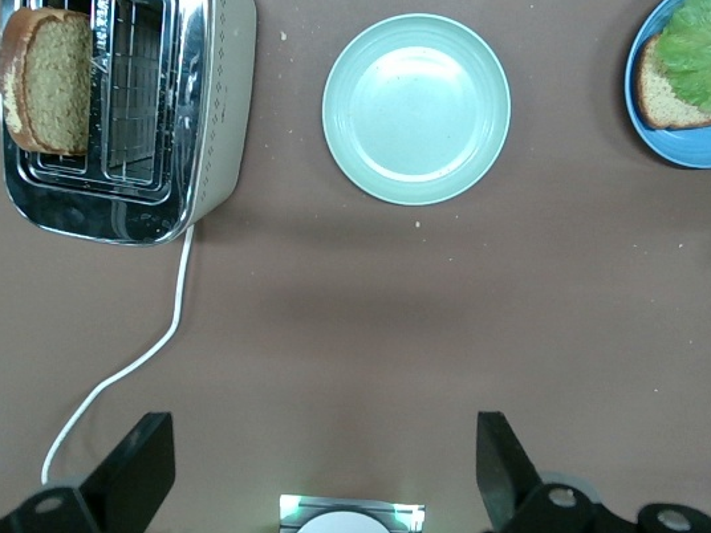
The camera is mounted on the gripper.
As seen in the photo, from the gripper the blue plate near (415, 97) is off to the right.
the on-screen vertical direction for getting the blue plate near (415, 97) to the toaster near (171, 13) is up
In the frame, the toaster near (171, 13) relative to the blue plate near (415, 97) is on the left.
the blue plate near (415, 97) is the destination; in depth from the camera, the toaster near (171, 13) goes farther
